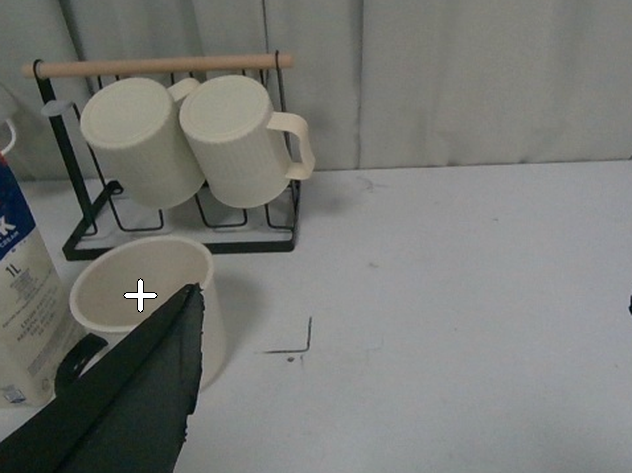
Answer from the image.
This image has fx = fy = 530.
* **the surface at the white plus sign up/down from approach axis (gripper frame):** 21.1 cm down
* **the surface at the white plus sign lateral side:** Left
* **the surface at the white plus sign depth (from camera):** 39.6 cm
